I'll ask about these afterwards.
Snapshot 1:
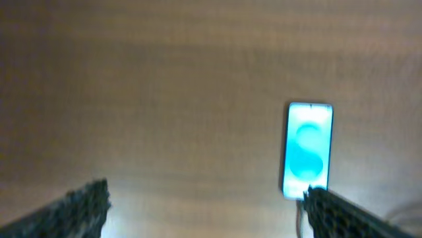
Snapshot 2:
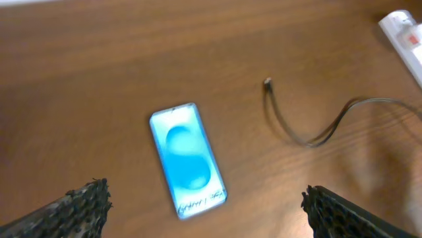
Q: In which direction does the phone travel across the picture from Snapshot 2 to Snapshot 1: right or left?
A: right
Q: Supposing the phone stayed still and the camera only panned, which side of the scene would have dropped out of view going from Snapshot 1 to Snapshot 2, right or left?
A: left
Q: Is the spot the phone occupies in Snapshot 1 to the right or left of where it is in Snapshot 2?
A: right
